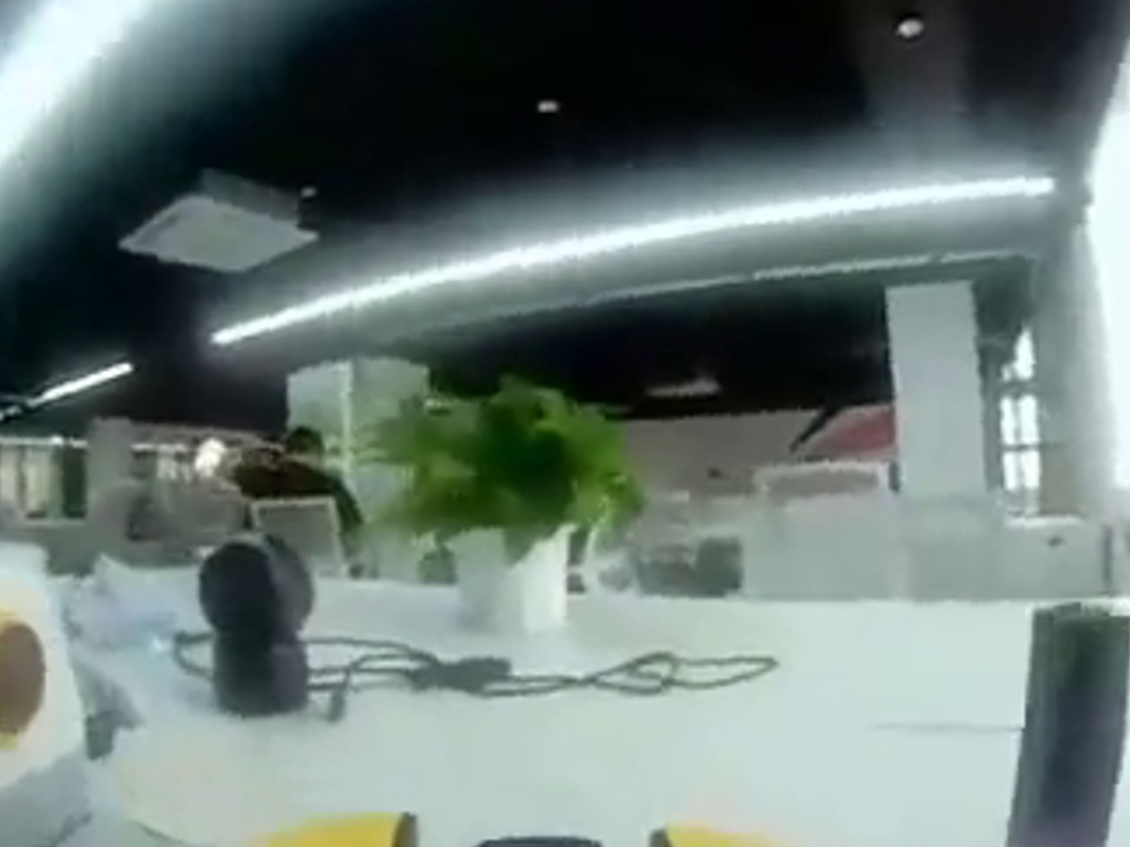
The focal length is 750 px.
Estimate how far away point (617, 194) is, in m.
3.944
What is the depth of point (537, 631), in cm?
94.4
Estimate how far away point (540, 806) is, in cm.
36.9
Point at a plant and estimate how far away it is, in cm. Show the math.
Location: (526, 463)
Edge pixels: (479, 401), (530, 546)
Size in the image = √((530 − 479)² + (546 − 401)²) = 154 px
Actual size ≈ 19.3 cm
Distance from the camera = focal length × actual size / size in the image = 750 × 19.3 / 154 = 94.0 cm
